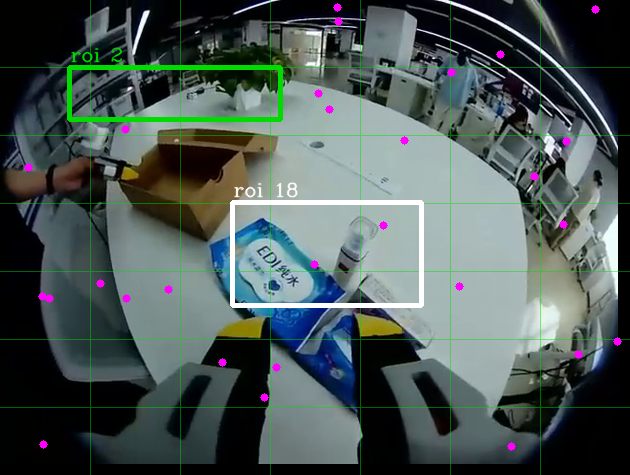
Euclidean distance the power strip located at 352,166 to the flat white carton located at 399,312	0.362 m
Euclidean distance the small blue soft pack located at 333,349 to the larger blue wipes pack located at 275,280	0.110 m
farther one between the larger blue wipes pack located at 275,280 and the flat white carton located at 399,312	The larger blue wipes pack
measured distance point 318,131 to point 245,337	0.614 m
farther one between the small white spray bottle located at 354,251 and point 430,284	Point 430,284
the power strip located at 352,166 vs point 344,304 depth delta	0.202 m
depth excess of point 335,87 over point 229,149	3.267 m
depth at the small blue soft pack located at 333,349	0.189 m
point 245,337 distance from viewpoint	0.083 m
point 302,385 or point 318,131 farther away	Point 318,131
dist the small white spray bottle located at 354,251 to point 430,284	0.182 m
